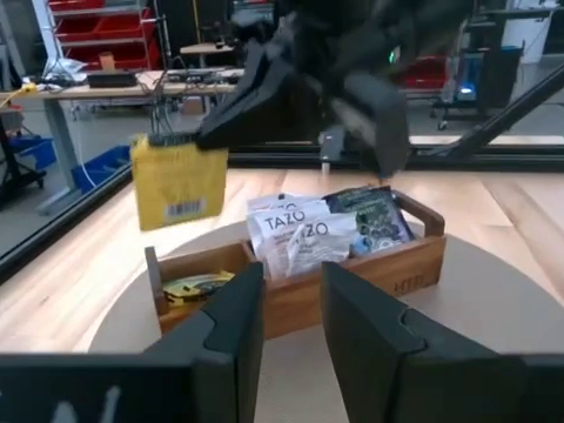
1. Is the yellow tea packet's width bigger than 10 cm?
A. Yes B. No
B. No
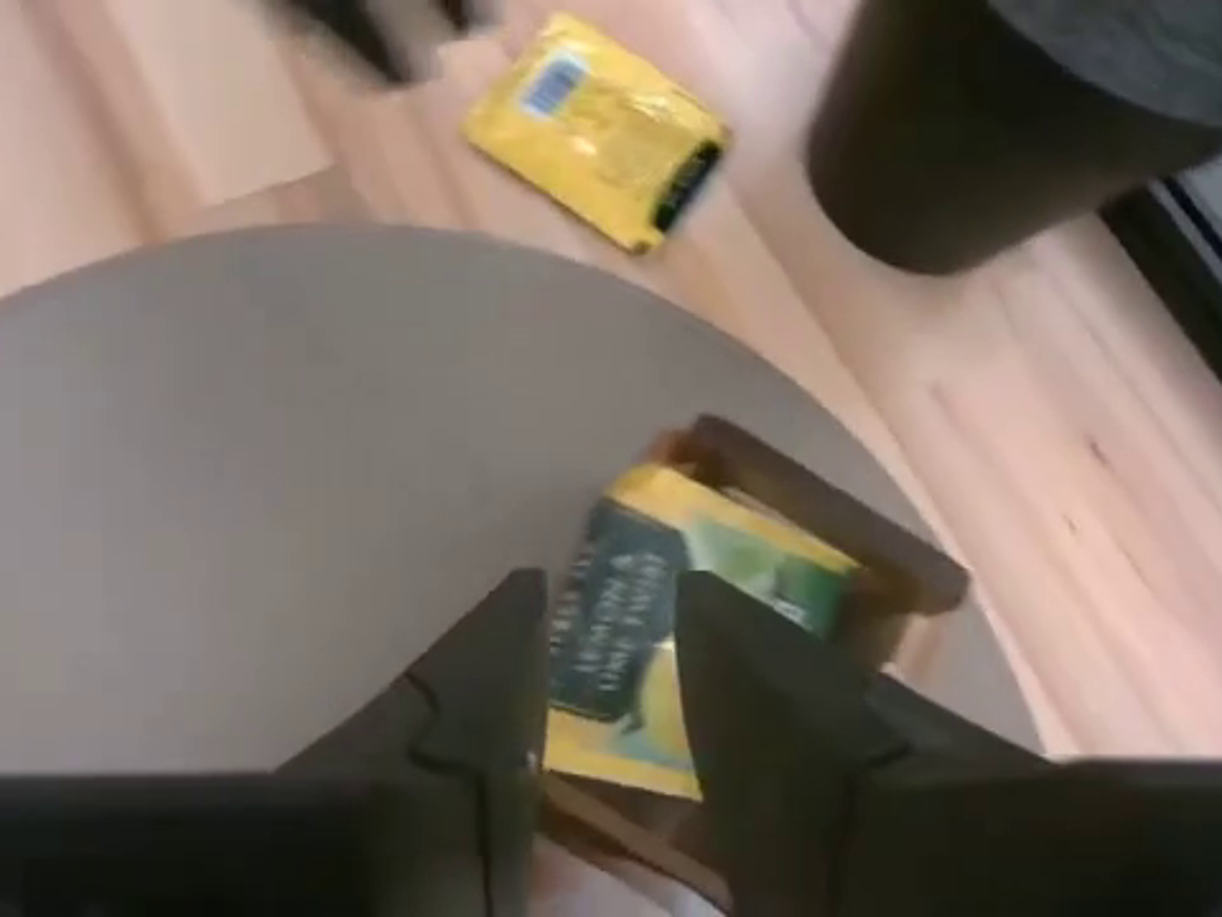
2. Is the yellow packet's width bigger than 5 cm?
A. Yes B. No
A. Yes
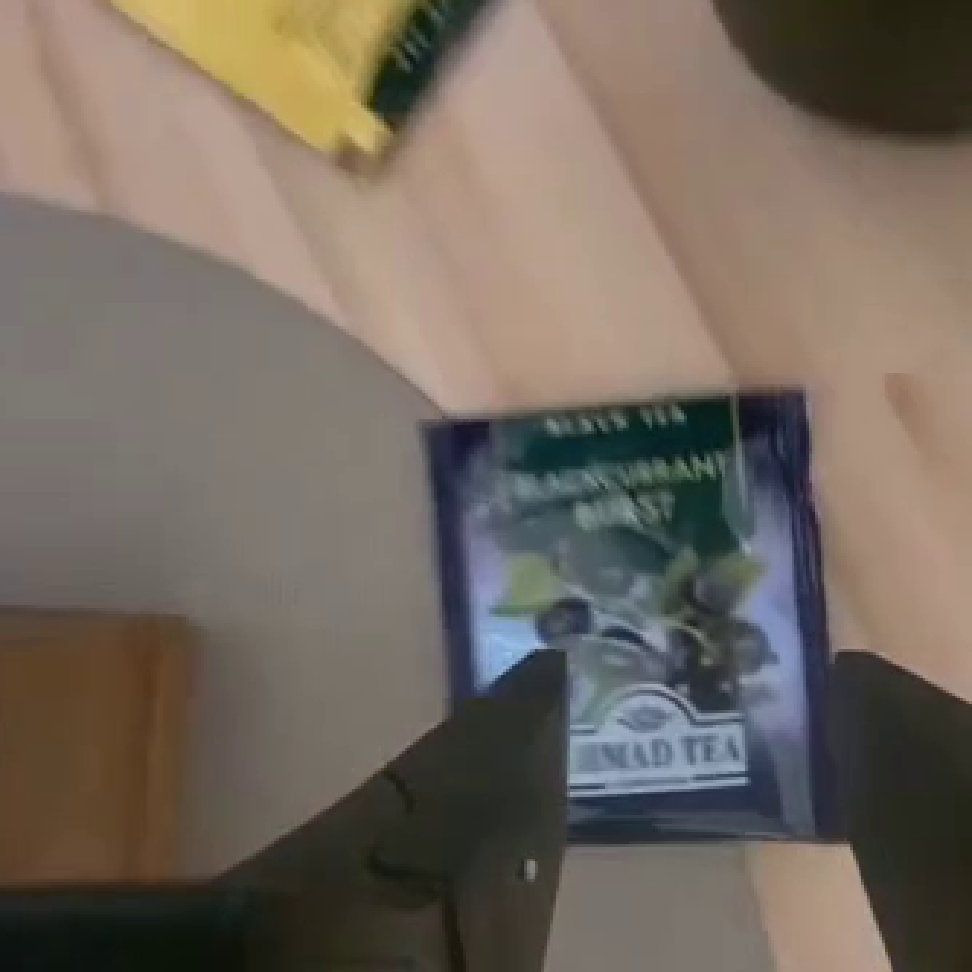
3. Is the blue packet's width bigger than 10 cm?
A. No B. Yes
A. No
